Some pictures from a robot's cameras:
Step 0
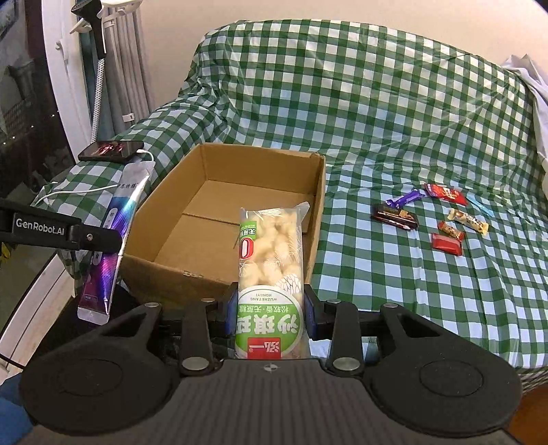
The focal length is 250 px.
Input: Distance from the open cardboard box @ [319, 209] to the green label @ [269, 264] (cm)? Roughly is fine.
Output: ~26 cm
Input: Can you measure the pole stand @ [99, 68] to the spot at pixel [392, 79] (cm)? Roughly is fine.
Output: ~97 cm
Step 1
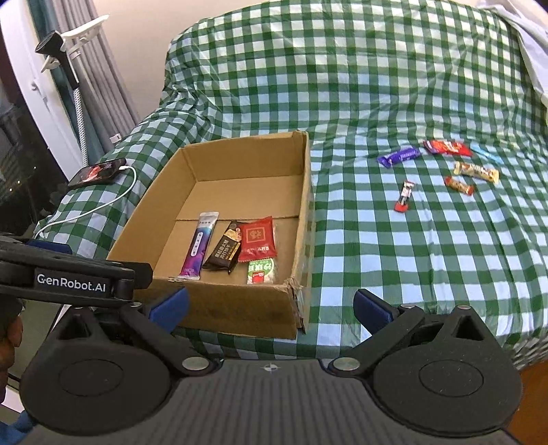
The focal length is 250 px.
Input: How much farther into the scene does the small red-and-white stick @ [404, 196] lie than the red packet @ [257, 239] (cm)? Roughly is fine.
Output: ~9 cm
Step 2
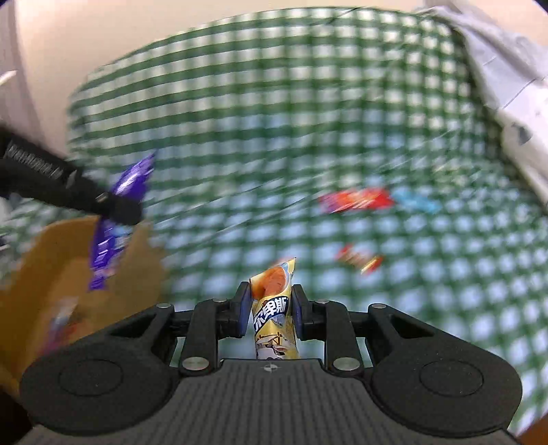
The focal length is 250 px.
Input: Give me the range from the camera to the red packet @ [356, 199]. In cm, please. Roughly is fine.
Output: ~52 cm
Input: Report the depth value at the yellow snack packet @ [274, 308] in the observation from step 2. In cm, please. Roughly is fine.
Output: ~12 cm
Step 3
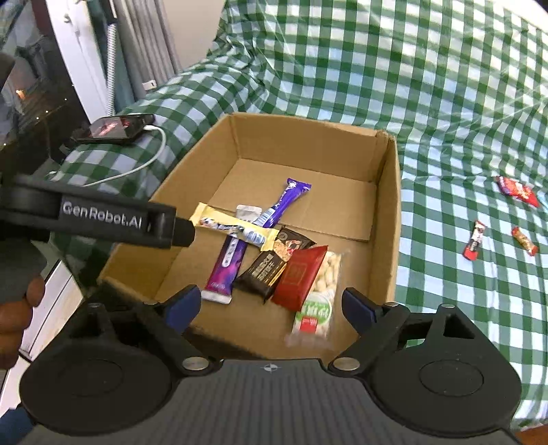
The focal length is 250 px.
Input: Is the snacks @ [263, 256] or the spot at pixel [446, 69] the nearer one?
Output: The snacks @ [263, 256]
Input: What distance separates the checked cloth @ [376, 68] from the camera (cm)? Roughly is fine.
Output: ~51 cm
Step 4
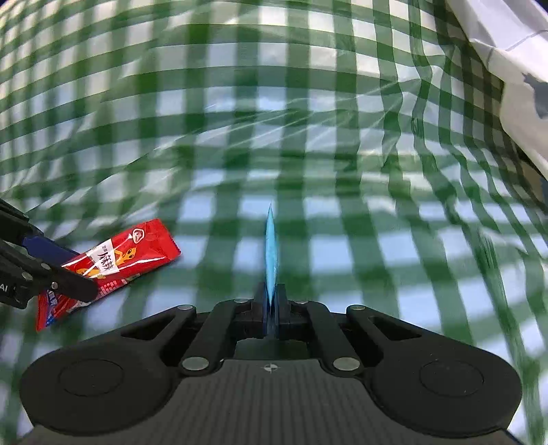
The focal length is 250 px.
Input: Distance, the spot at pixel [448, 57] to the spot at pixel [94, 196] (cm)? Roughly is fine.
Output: ~52 cm
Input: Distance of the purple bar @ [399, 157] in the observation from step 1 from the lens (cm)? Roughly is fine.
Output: ~55 cm
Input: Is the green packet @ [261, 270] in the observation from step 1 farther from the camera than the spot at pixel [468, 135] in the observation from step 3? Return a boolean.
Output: False
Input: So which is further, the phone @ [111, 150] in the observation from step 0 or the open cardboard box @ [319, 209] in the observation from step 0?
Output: The phone
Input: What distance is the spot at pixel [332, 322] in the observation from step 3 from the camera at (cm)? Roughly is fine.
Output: ~28 cm
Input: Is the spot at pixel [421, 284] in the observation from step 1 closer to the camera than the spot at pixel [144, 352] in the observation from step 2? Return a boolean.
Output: False
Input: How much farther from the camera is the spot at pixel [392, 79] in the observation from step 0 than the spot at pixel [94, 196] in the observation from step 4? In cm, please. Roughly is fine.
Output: 37 cm
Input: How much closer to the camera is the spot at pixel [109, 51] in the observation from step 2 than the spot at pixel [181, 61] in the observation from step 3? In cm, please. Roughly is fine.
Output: 30 cm
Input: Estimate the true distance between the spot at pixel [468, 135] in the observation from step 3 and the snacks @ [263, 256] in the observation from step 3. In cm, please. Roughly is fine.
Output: ~59 cm
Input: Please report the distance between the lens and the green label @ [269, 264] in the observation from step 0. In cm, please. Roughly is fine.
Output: ~14 cm
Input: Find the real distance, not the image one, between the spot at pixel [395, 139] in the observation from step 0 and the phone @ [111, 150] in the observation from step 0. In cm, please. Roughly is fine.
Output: ~78 cm
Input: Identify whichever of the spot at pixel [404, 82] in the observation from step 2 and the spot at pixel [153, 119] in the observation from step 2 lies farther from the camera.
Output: The spot at pixel [153, 119] in the observation from step 2
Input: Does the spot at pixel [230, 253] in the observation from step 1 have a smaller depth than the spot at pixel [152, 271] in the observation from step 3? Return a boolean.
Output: False
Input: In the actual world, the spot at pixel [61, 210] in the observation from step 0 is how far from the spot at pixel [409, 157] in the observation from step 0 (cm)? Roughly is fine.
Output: ~90 cm
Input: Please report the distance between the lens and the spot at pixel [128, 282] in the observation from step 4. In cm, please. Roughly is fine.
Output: ~18 cm
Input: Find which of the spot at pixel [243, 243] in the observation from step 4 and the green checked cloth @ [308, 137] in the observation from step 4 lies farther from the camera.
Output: The green checked cloth @ [308, 137] in the observation from step 4
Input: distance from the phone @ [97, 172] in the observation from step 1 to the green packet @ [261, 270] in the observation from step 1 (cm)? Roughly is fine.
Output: ~43 cm
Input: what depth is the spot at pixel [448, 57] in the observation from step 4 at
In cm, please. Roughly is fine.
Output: ~24 cm
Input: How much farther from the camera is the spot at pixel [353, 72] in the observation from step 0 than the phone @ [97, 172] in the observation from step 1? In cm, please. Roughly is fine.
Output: 18 cm
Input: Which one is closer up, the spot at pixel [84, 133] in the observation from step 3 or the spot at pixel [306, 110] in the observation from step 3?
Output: The spot at pixel [84, 133] in the observation from step 3
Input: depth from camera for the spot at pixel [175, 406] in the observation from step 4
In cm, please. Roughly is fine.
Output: ~4 cm
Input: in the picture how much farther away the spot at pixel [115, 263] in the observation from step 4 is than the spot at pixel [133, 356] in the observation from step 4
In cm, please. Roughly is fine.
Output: ~12 cm
